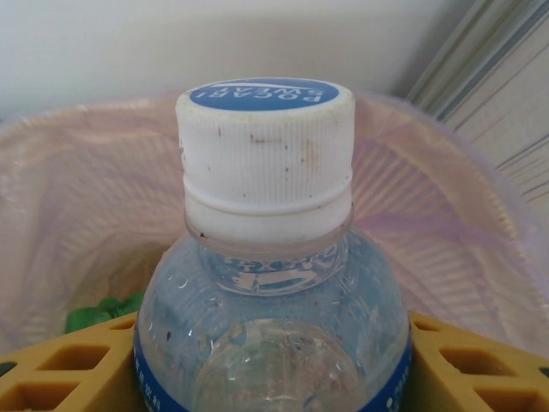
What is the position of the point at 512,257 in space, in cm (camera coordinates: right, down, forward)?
(10.4, 2.3, 14.6)

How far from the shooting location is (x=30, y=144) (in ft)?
0.44

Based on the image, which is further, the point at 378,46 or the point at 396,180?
the point at 378,46

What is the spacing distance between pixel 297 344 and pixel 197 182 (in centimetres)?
3.5

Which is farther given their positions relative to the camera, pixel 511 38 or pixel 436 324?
pixel 511 38

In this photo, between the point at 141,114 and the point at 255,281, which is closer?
the point at 255,281

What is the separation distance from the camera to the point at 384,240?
22.0 cm

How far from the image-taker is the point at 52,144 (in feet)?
0.46

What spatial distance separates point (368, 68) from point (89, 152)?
44.1 cm

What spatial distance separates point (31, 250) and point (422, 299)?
0.21m

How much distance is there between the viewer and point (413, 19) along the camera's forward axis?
0.41 meters

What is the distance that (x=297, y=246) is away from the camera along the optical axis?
0.06 m

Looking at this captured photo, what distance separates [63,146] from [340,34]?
0.39m

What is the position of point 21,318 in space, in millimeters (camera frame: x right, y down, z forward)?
(-125, 57, 167)

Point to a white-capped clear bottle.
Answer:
[267, 172]

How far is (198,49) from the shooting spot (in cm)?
42.9

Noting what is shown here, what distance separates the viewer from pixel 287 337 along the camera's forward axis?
6.3 centimetres

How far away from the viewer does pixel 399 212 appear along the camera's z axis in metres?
0.20
